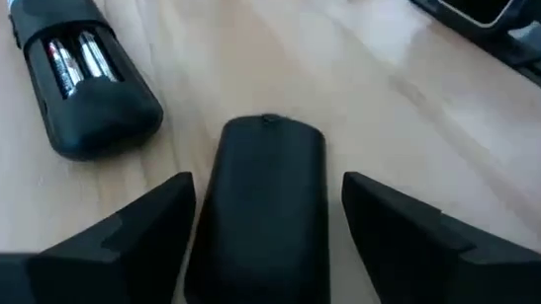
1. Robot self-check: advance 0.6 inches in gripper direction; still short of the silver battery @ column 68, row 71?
Yes.
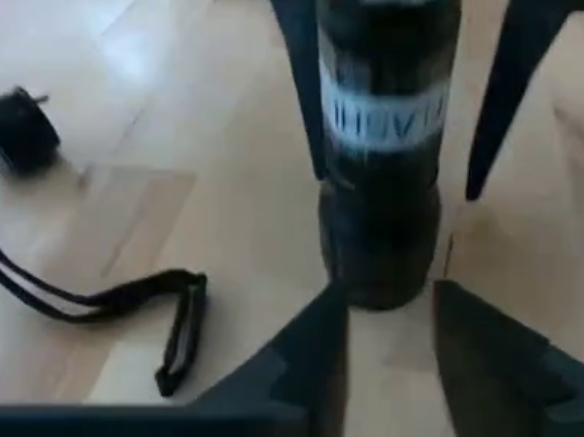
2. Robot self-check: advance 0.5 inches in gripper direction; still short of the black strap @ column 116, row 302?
Yes.
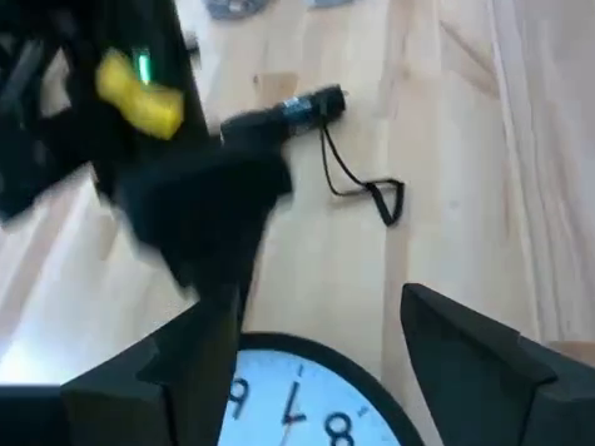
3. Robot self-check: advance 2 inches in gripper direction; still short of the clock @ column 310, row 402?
Yes.
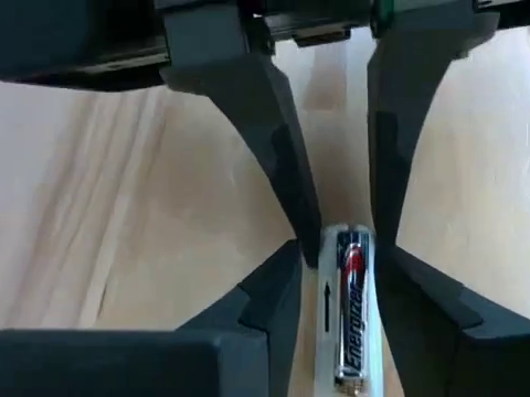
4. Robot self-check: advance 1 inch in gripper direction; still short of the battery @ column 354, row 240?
No.
